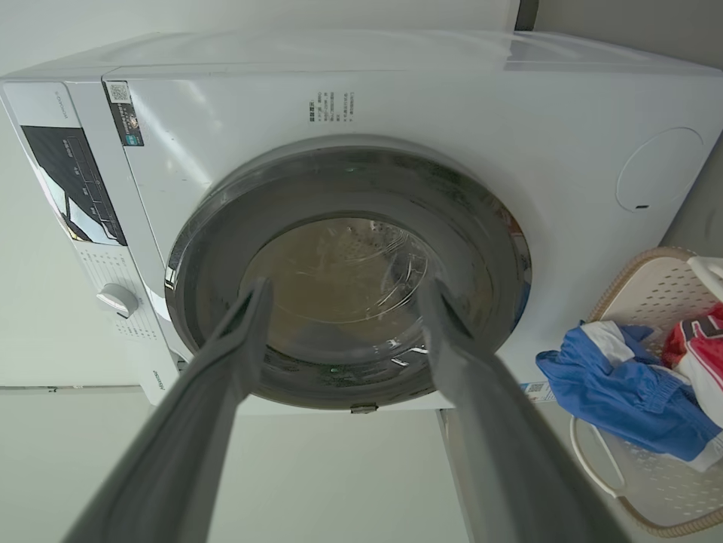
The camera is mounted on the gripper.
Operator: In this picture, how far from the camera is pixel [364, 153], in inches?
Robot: It's about 14.4 in away.
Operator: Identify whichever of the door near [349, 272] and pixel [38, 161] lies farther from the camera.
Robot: I think the door near [349, 272].
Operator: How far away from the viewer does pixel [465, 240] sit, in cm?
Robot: It's about 45.3 cm away.
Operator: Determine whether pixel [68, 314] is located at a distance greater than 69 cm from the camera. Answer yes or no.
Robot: Yes
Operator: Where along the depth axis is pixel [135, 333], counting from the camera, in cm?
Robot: 57.5 cm from the camera.
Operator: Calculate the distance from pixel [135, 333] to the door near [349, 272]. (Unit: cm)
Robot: Approximately 35.5 cm.
